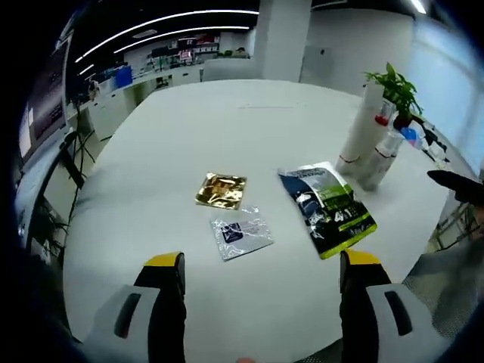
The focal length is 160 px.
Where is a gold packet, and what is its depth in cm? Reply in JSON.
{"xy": [221, 190], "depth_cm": 23.1}
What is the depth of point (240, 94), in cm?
58.4
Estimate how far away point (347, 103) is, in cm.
74.5
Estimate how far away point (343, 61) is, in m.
1.757
